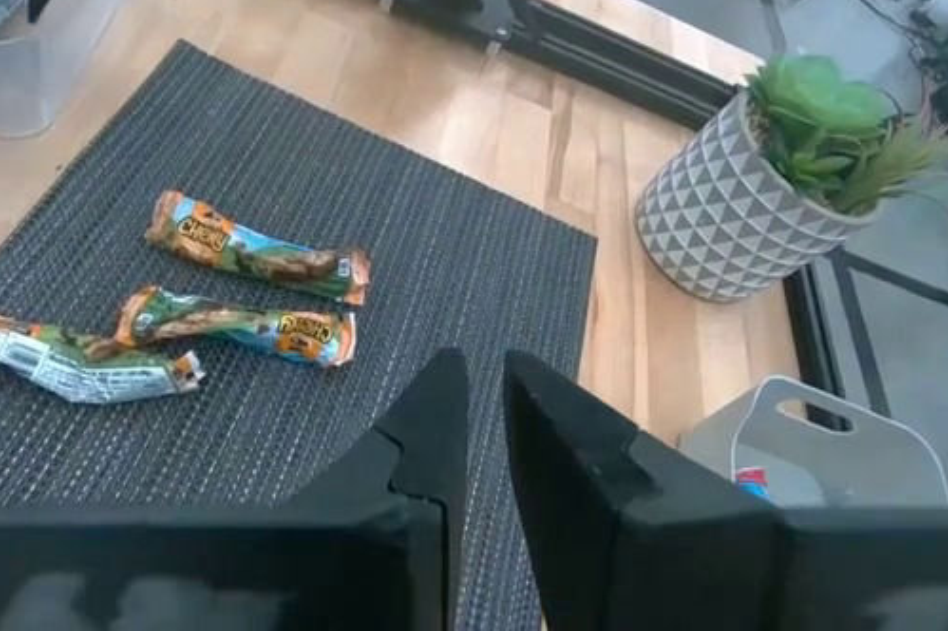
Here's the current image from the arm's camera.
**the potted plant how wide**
The potted plant: about 0.125m.

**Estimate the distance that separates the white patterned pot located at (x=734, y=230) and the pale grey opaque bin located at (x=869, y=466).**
Around 0.181m.

